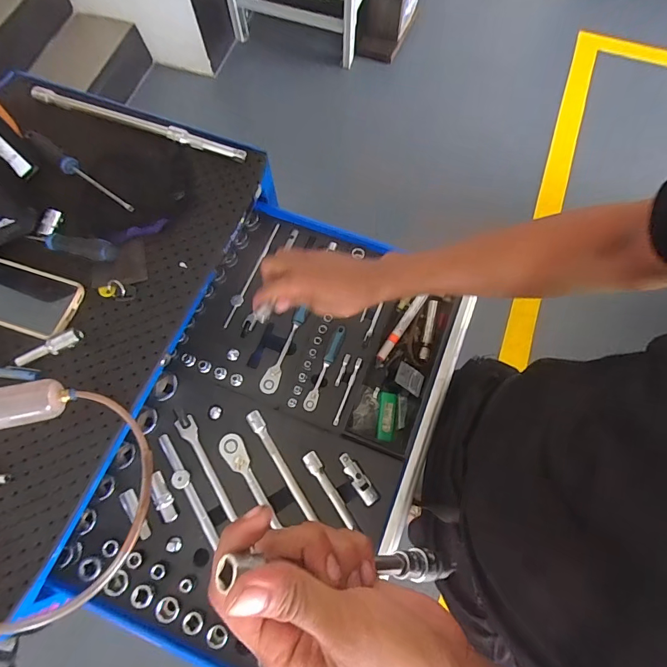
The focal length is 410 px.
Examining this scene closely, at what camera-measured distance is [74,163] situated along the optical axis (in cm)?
59.6

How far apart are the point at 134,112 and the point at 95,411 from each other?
458mm

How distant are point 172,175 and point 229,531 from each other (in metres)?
0.536

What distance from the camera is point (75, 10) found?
1.793 m

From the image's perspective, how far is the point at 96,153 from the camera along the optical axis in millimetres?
605

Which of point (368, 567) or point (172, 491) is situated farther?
point (172, 491)

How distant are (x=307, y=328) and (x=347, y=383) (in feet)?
0.335

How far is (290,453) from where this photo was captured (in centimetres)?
55.1

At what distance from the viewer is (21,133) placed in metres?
0.614

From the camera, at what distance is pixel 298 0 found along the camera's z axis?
1806 millimetres

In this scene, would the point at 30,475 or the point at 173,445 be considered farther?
the point at 173,445

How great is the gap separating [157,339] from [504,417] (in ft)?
1.386

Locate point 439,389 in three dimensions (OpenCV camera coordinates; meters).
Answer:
(0.139, 0.073, 0.534)

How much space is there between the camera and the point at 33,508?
1.524 feet

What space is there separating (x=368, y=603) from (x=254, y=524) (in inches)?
2.73

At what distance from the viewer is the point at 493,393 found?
1.633ft

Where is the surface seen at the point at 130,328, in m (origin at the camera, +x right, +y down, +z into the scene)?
(-0.265, -0.007, 0.530)

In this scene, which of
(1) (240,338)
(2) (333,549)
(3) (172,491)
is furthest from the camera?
(1) (240,338)

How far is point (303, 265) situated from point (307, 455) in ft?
0.836

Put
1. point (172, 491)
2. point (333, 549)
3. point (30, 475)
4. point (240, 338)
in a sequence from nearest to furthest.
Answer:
point (333, 549), point (30, 475), point (172, 491), point (240, 338)

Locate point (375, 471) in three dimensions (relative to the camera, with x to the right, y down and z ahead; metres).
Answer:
(0.056, 0.183, 0.540)

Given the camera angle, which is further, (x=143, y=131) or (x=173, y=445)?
(x=143, y=131)

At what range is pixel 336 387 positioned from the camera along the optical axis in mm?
579
